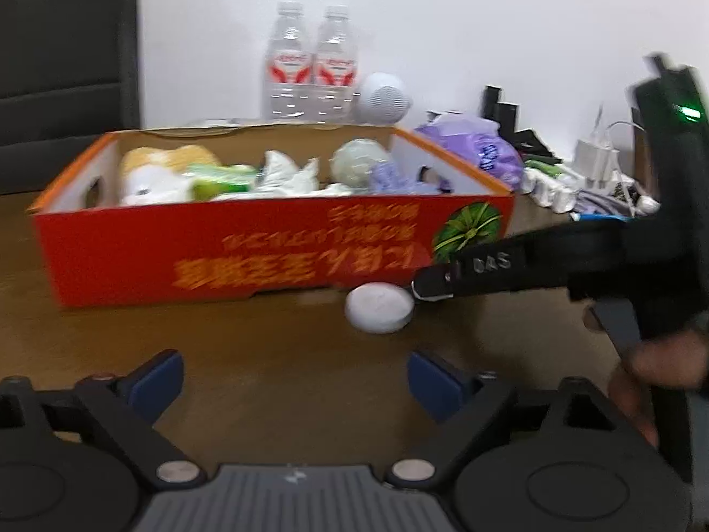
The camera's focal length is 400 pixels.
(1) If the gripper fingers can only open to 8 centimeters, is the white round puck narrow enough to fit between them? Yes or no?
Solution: yes
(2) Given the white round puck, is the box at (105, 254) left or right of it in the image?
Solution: left
